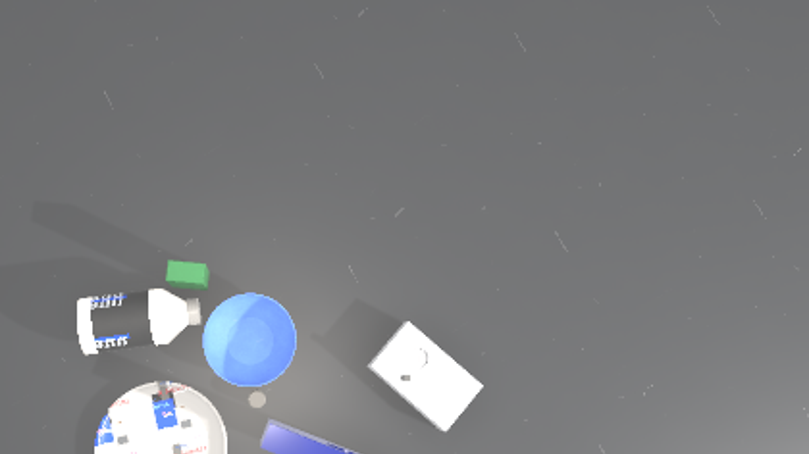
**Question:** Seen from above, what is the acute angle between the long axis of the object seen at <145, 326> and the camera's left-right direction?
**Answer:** Approx. 9 deg

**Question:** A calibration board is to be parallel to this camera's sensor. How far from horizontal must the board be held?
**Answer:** Approx. 13 deg

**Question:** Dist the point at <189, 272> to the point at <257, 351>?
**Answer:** Approx. 139 mm

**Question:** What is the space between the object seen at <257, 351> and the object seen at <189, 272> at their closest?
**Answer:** Approx. 26 mm

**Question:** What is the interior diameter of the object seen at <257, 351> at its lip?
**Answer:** Approx. 104 mm

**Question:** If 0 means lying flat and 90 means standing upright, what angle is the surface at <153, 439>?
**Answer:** Approx. 0 deg

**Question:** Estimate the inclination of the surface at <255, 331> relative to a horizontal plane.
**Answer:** Approx. 0 deg

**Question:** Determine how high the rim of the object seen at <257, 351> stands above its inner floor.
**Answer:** Approx. 37 mm

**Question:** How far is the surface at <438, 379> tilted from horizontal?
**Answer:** Approx. 0 deg

